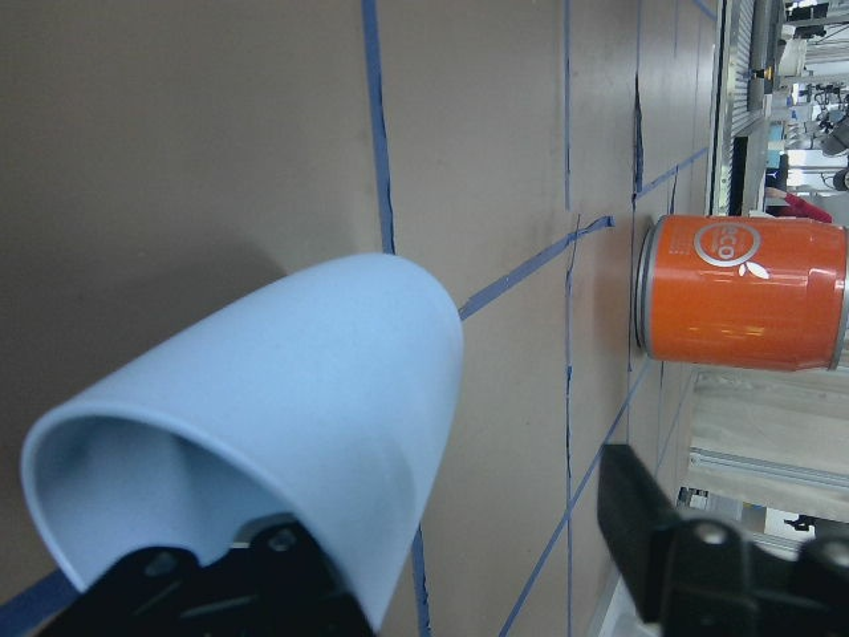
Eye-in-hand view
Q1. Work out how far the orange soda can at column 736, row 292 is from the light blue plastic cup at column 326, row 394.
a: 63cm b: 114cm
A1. a

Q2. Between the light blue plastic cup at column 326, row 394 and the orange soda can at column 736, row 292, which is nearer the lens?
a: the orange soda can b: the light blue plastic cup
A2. b

